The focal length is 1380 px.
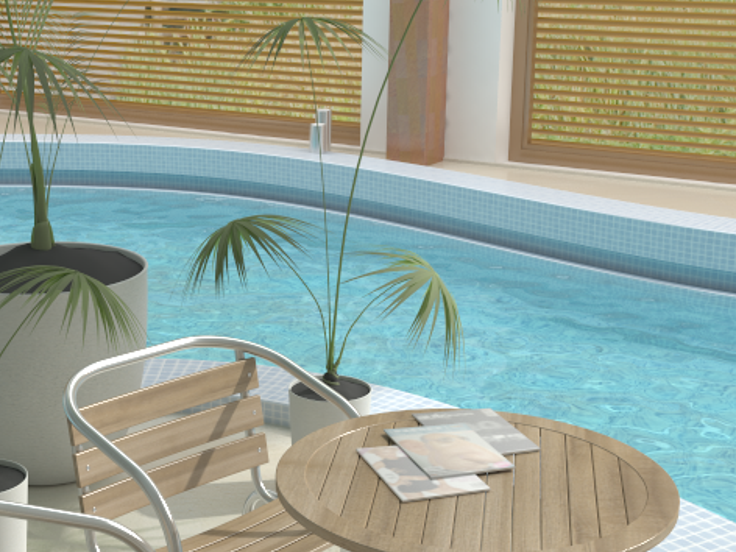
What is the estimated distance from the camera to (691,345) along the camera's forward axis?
6581 mm

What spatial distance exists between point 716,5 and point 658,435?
4.51 meters

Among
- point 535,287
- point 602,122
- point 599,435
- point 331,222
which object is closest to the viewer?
point 599,435

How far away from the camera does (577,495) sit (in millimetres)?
2427

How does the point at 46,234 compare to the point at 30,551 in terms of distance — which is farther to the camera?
the point at 46,234

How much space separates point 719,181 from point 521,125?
1.38 meters

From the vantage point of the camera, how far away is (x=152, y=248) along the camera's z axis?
26.9 ft

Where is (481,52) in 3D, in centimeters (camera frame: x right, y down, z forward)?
(75, -151, 947)

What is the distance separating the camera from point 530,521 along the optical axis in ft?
7.60

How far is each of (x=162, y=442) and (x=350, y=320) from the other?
3.80 metres

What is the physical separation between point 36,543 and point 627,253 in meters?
4.68

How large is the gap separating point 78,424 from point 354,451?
23.5 inches

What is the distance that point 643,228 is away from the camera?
7.64 metres

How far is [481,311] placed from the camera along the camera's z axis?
7053mm

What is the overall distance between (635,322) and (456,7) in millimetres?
3345

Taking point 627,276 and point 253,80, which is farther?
point 253,80

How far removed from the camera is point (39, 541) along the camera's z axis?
3771mm

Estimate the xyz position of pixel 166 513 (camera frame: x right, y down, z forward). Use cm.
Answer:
(-39, 46, 264)

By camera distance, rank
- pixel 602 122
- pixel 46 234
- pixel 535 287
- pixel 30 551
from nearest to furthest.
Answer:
pixel 30 551 < pixel 46 234 < pixel 535 287 < pixel 602 122

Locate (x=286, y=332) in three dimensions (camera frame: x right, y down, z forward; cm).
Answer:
(-39, 27, 661)

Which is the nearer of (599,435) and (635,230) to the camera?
(599,435)

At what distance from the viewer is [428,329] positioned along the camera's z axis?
22.0 ft

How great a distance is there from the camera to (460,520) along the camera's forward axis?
2.31 metres
